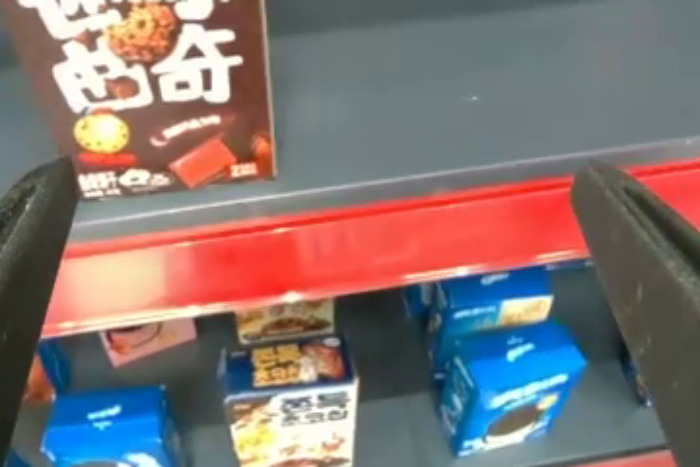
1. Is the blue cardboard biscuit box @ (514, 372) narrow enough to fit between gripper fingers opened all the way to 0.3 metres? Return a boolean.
true
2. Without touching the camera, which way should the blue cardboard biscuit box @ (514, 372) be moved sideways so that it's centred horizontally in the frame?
left
